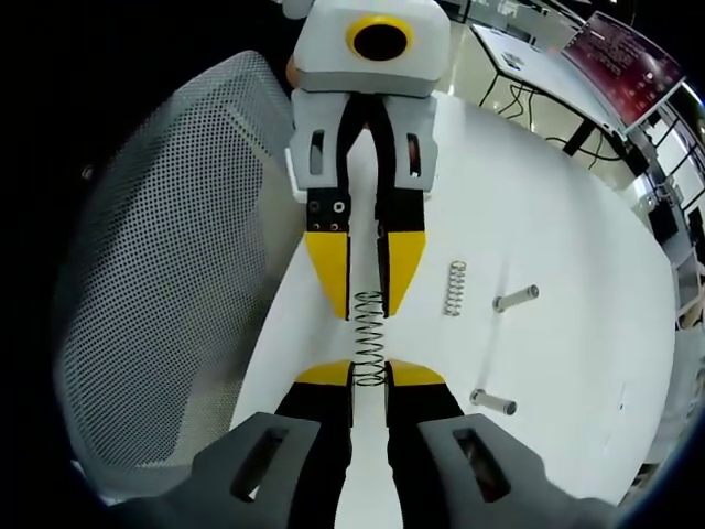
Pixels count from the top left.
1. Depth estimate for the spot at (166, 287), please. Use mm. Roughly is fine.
That's 136 mm.
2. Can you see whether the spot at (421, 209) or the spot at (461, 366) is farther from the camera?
The spot at (461, 366) is deeper.
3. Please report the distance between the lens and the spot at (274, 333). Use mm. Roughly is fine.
The depth is 194 mm.
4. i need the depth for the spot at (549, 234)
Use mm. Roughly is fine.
Roughly 240 mm.
